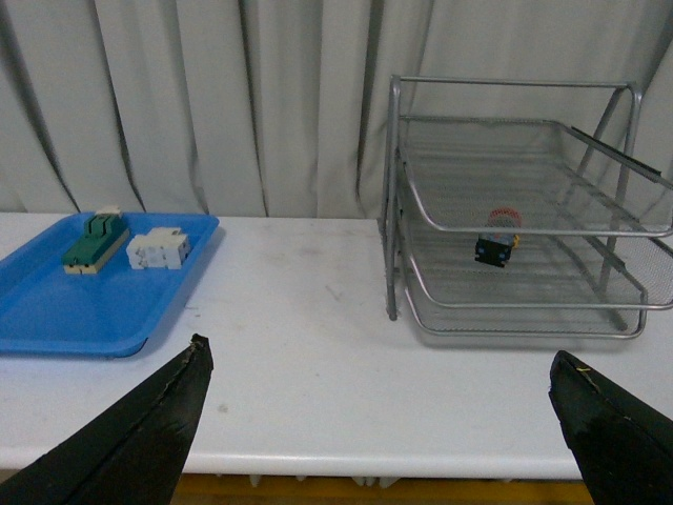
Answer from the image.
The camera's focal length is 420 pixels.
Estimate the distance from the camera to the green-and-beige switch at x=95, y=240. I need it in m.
0.614 metres
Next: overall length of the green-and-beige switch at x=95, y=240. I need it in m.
0.120 metres
